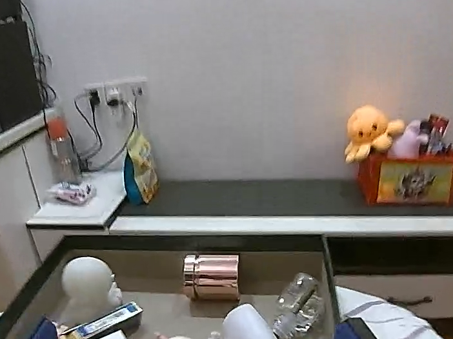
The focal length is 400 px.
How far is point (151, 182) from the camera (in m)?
1.337
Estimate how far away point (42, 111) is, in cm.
132.9
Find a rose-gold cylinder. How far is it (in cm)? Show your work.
Location: (209, 275)
Endpoints: (183, 276), (238, 276)
Span in the image = 238 - 183 = 55 px
Real span ≈ 5.0 cm
Depth = focal length * real span / span in the image = 400 * 5.0 / 55 = 36.4 cm
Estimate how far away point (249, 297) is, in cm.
37.5
